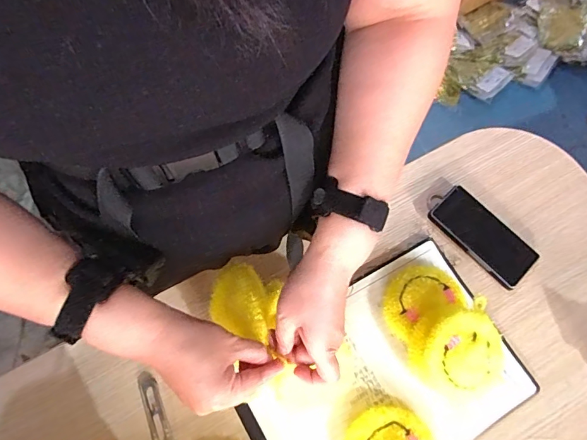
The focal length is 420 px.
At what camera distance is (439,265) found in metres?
0.608

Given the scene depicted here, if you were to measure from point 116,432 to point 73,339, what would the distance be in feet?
0.882

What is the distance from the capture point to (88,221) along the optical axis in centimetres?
36.8

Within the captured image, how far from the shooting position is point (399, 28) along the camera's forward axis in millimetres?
353

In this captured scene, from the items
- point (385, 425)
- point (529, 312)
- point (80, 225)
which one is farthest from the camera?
point (529, 312)

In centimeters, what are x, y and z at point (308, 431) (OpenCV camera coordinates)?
(2.0, 27.6, 53.4)

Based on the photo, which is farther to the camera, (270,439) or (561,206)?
(561,206)

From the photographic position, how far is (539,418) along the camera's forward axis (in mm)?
541

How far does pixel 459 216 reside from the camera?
2.089 feet

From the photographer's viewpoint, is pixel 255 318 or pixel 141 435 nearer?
pixel 255 318

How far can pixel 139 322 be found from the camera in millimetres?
340

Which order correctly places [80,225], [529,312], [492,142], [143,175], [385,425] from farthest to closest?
[492,142] → [529,312] → [385,425] → [80,225] → [143,175]

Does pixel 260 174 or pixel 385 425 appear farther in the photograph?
pixel 385 425

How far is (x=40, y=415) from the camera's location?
547 millimetres

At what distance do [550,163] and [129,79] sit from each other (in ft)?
2.209

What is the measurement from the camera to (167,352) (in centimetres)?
34.2

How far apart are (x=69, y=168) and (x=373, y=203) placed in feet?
0.774

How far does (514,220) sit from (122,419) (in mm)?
630

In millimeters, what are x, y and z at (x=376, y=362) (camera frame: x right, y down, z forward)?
(114, 195, 563)

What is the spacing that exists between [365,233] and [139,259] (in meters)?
0.203

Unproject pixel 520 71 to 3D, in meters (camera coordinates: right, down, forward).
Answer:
(0.866, -0.563, 1.609)

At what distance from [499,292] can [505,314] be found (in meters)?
0.032

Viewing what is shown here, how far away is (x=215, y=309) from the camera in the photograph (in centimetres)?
47.6
